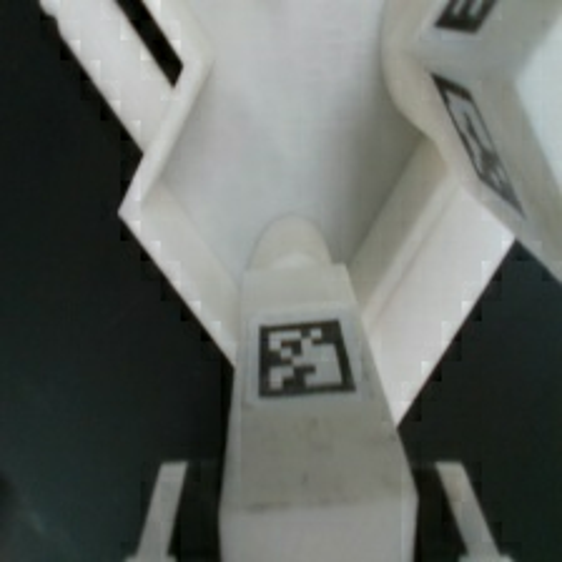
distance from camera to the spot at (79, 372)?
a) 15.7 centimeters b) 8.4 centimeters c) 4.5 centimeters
a) 15.7 centimeters

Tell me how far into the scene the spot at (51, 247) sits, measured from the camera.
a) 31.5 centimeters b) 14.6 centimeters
b) 14.6 centimeters

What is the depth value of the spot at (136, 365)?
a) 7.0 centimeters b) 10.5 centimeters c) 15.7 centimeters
c) 15.7 centimeters

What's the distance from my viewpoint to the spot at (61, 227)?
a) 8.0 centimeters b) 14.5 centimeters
b) 14.5 centimeters

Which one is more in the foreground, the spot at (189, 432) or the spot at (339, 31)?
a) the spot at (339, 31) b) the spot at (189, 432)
a) the spot at (339, 31)

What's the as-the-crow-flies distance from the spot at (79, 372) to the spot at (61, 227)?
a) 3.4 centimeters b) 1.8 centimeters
a) 3.4 centimeters

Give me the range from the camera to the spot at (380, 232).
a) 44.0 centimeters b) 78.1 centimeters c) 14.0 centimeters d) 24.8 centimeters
c) 14.0 centimeters

